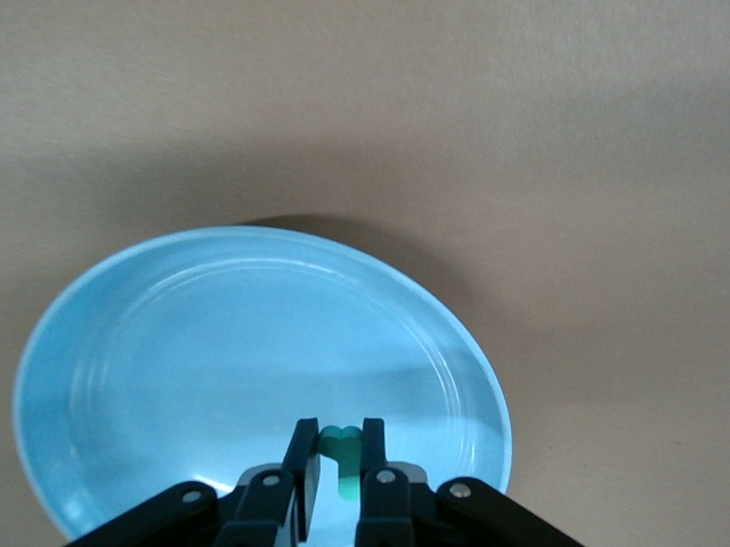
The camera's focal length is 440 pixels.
Point (x=81, y=405) is it farther from camera than point (x=152, y=503)?
A. Yes
B. No
A
How far from the camera would you say point (x=419, y=326) is?
A. 17 centimetres
B. 33 centimetres
A
How far is it from point (x=478, y=476) over to point (x=152, y=503)?
A. 13 centimetres
B. 8 centimetres
A
